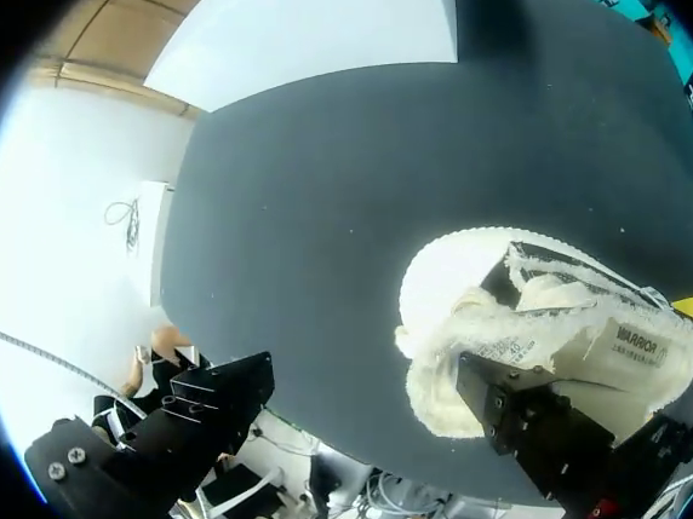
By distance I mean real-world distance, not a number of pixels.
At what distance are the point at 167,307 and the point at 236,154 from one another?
301 mm

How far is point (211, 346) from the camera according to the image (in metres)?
0.307

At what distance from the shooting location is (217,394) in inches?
2.64

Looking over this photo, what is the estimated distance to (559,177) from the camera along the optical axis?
134mm

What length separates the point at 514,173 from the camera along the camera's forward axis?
5.96 inches

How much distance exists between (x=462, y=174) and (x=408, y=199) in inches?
1.80

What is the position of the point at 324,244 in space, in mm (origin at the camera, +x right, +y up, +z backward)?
(-19, 13, -222)

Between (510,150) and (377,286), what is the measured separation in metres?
0.151

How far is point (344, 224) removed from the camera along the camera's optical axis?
0.213m

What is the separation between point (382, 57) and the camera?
0.609ft

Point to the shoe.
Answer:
[548, 332]

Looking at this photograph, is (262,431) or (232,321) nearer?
(232,321)

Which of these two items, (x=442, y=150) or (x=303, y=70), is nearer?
(x=442, y=150)

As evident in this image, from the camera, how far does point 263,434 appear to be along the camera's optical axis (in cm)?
131.6

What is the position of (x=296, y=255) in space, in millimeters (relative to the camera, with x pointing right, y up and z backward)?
(-47, 3, -235)

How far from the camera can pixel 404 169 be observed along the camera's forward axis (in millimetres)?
190

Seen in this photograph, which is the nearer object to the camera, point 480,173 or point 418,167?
point 480,173

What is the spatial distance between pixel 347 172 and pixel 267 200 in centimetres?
9.4
